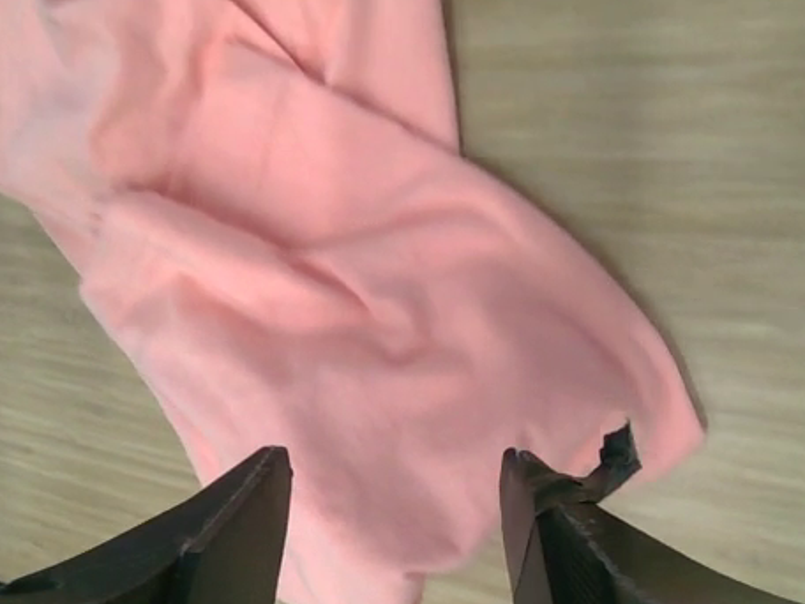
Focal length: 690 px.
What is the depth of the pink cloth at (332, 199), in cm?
28.2
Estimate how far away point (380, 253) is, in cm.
26.5
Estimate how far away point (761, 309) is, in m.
0.230
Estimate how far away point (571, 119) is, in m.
0.239
